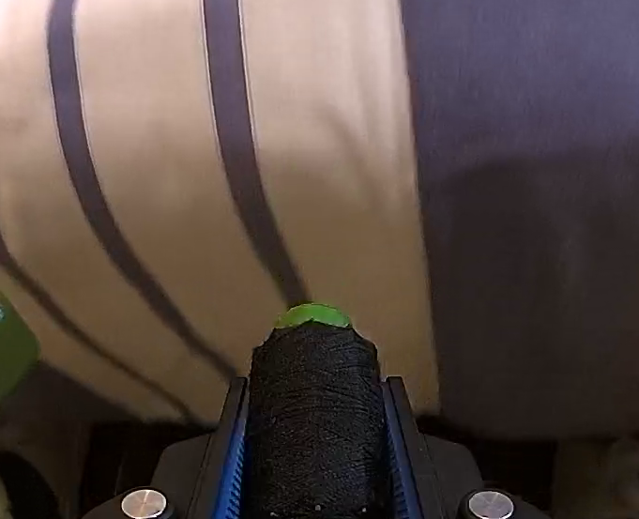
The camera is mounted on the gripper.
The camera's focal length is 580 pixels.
Camera distance of point (545,99)? In cm, please.
13.4
What distance separates point (352,303) from the camera? In cm, please.
19.1
What's the range from the camera to point (360,83)? In cm, please.
14.2
What's the range from the camera to point (298,270)? In cm, please.
18.0
Range to point (36,81)? In cm, please.
15.8
